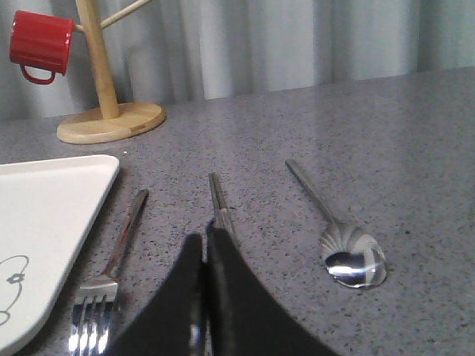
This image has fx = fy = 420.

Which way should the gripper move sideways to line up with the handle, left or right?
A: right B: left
B
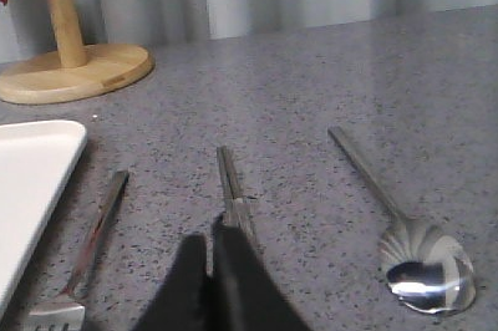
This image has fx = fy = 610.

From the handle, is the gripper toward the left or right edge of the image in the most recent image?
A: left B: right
B
